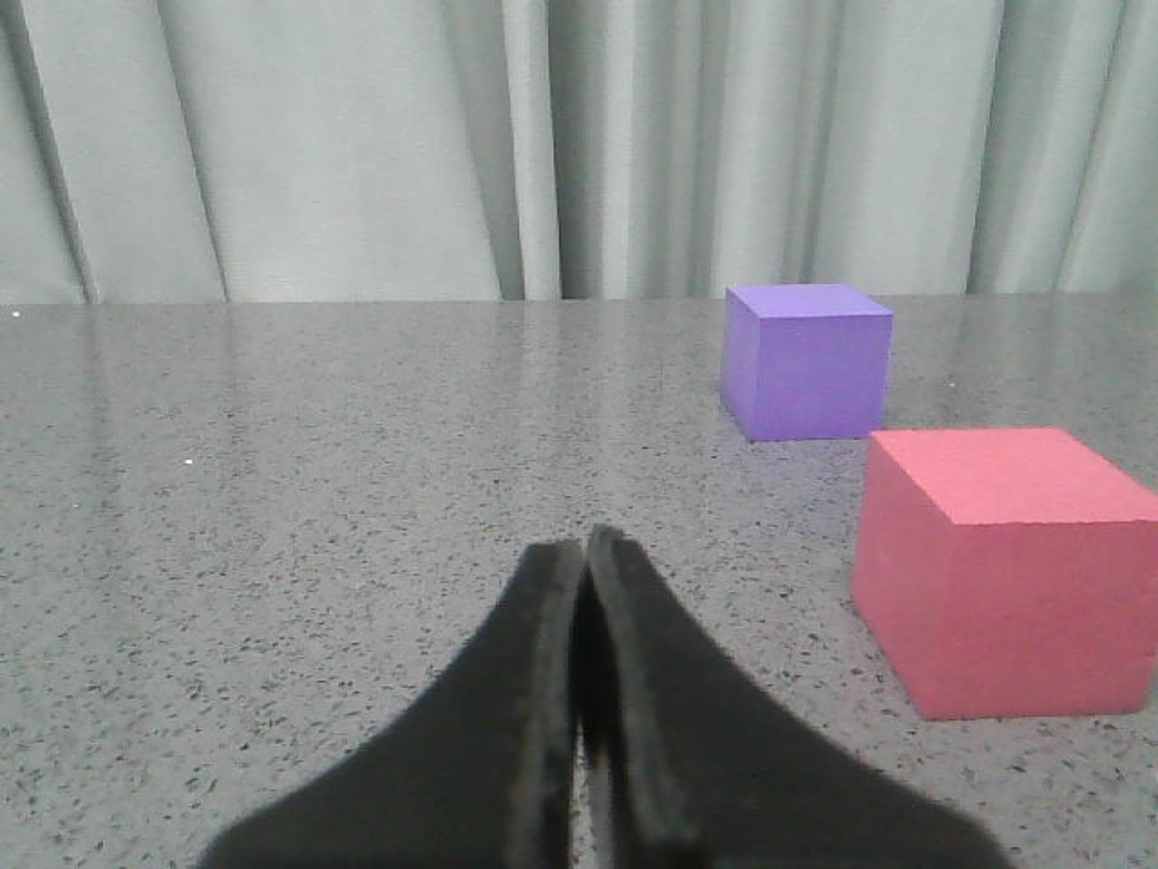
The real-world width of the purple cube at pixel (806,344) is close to 78 millimeters.
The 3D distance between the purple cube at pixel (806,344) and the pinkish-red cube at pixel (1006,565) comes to 185 millimeters.
